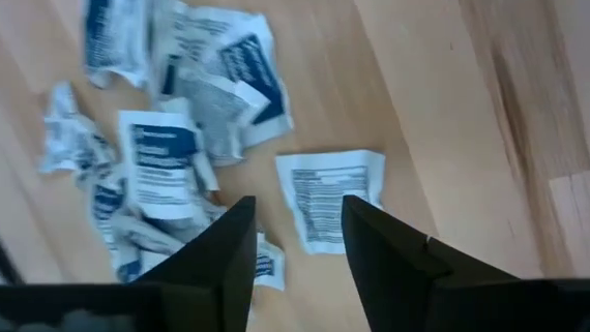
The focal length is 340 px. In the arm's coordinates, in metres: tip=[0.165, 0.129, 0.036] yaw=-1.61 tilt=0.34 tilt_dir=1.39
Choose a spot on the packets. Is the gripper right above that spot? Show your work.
Packets: at (169, 158)
Going straight down, the gripper lands at: (331, 168)
Error right in the picture ~ -0.065 m
Error up in the picture ~ 0.004 m
Picture right, in the arm's axes = (cos(yaw), sin(yaw)) = (cos(-1.61), sin(-1.61)) = (-0.039, -0.999)
Picture up, in the arm's axes = (-sin(yaw), cos(yaw)) = (0.999, -0.039)
Move = error right * picture right + error up * picture up = -0.065 * (-0.039, -0.999) + 0.004 * (0.999, -0.039) = (0.007, 0.065) m
Target = tip + move = (0.165, 0.129) + (0.007, 0.065) = (0.172, 0.194) m
Length of the move = sqrt(0.007**2 + 0.065**2) = 0.065 m
Lined up (within 0.02 m)? 0.065 >= 0.02, so no
